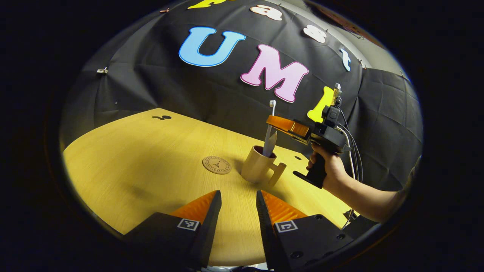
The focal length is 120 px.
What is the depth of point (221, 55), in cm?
47.1
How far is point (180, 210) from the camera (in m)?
0.088
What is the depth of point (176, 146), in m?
0.355
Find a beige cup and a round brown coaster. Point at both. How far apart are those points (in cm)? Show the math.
Beige cup: at (259, 166), depth: about 32.3 cm
Round brown coaster: at (216, 164), depth: about 35.0 cm
Offset in the image plane: about 12.3 cm
Depth offset = 35.0 - 32.3 = 2.7 cm
Total distance = sqrt(offset in the image plane^2 + depth offset^2) = sqrt(12.3^2 + 2.7^2) = 12.6 cm
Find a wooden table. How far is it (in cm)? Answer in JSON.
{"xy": [151, 166], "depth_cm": 22.2}
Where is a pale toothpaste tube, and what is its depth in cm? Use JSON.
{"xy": [270, 146], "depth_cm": 32.6}
